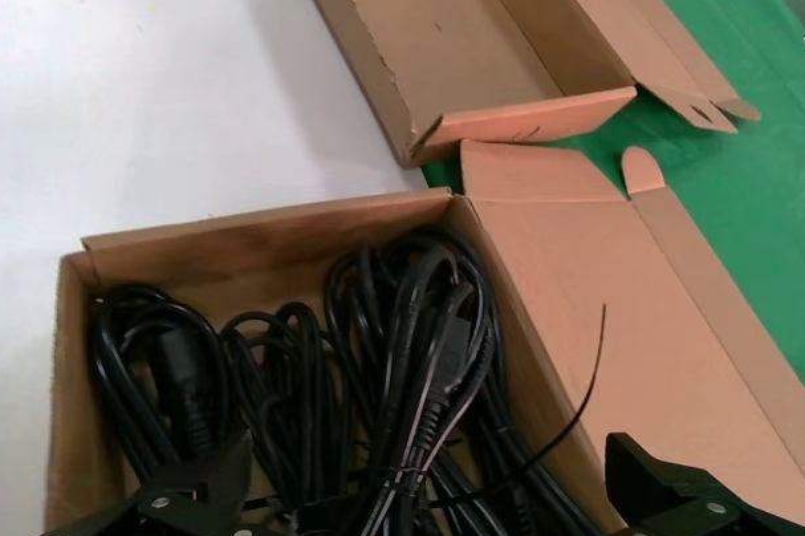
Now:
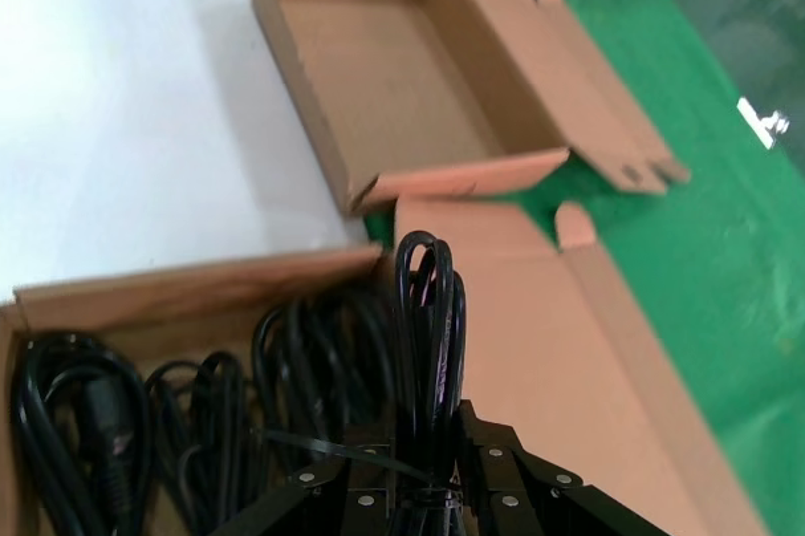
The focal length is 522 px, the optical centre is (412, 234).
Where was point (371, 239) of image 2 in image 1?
[431, 186]
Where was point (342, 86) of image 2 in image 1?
[391, 32]
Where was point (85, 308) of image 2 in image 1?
[153, 258]
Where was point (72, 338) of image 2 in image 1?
[141, 291]
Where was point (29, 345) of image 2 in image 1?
[99, 300]
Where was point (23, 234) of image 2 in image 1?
[82, 190]
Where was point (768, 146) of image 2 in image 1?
out of view
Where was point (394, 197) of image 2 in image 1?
[457, 139]
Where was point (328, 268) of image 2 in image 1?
[397, 213]
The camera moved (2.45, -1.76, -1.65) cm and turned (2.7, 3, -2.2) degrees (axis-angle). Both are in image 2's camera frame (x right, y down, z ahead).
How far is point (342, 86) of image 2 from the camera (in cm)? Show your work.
Same point in image 1: (391, 32)
Lens distortion: small
Corrected for the turn = (391, 32) rotated by (-2.7, -3, 2.2) degrees = (371, 58)
Parallax in x = 371 − 342 = 29 px
Pixels from centre = 371 − 412 = -41 px
Depth = (focal length × move right − pixels from centre × move ahead) / parallax = (522 × 2.45 − (-41) × (-1.65)) / 29 = (1278.9 − 67.65) / 29 = 1211.25 / 29 = 41.8 cm
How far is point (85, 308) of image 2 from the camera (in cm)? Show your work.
Same point in image 1: (153, 258)
Lens distortion: small
Corrected for the turn = (153, 258) rotated by (-2.7, -3, 2.2) degrees = (116, 273)
Parallax in y = 273 − 308 = -35 px
Pixels from centre = 273 − 234 = 39 px
Depth = (focal length × move down − pixels from centre × move ahead) / parallax = (522 × (-1.76) − 39 × (-1.65)) / (-35) = (-918.72 − (-64.35)) / (-35) = -854.37 / (-35) = 24.4 cm
